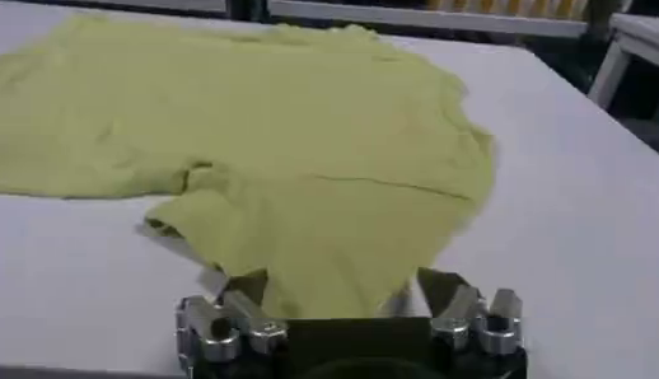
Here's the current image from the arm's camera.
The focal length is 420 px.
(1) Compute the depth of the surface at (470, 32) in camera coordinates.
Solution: 132.4 centimeters
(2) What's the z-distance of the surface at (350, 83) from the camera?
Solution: 47.9 centimeters
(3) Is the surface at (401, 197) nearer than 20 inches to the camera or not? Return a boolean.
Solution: true
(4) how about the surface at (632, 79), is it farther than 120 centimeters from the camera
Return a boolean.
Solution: true
